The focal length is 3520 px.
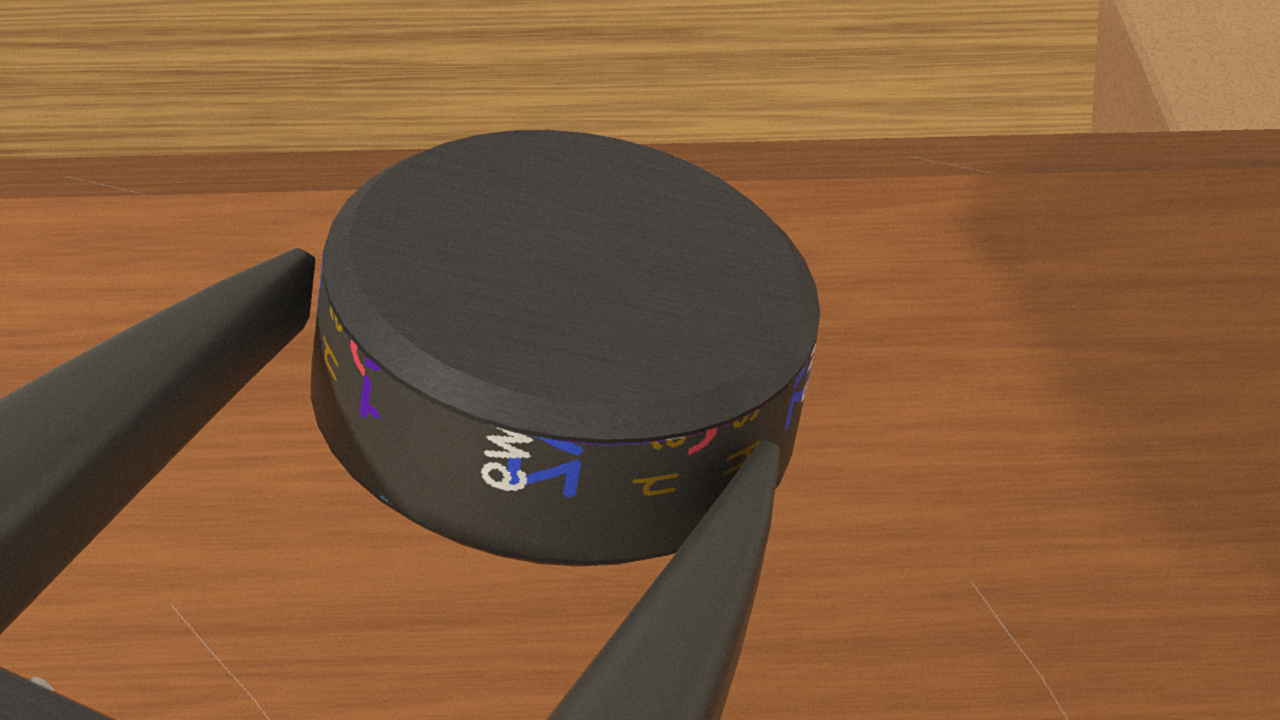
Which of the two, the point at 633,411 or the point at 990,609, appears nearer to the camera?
the point at 633,411

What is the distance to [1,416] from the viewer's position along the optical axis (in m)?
0.548

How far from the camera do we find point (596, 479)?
1.870ft

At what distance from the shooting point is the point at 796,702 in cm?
81.0

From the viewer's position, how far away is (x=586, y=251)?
23.53 inches

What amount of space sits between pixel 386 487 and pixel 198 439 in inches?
7.65

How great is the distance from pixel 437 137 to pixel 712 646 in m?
2.863

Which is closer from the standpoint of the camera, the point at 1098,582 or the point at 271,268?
the point at 271,268

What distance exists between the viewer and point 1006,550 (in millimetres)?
793

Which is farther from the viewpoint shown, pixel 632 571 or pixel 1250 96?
pixel 1250 96

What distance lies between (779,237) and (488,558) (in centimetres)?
20.0

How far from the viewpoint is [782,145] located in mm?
763

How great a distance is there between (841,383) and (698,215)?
0.167 metres

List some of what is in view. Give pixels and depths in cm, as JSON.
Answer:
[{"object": "can", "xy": [557, 343], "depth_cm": 57.6}]

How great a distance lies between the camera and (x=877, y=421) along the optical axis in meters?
0.776

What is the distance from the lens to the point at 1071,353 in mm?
770

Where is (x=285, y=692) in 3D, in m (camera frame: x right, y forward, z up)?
(-0.081, 0.803, -0.076)

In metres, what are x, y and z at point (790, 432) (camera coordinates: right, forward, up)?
(0.026, 0.597, -0.012)
